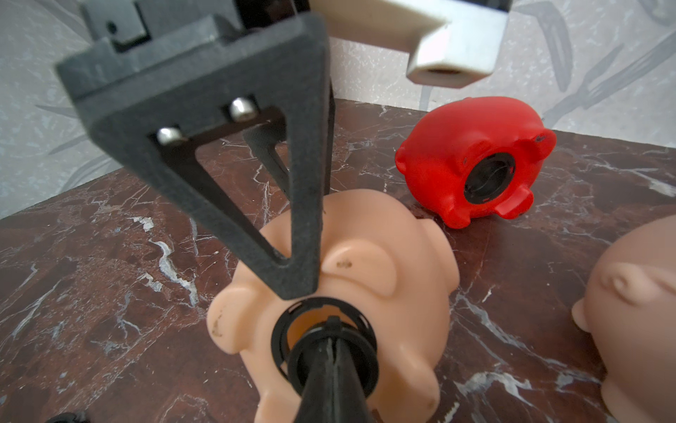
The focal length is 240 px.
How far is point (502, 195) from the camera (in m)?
0.206
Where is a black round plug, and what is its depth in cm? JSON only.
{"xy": [300, 360], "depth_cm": 8.9}
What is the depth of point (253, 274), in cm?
9.6
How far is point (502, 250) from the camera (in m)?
0.211
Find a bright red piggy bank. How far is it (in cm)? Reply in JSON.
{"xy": [471, 158], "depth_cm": 17.6}
